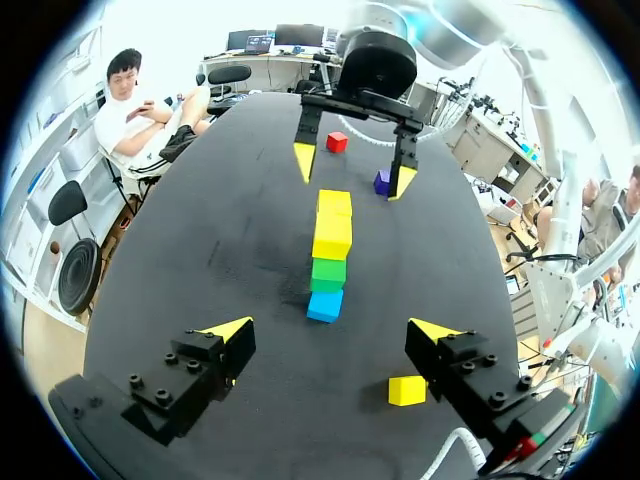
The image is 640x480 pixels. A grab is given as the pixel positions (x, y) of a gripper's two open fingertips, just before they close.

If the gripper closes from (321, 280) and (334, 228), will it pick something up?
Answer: No

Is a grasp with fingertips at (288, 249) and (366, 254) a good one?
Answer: Yes

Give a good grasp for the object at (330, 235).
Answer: [[300, 251], [355, 255]]

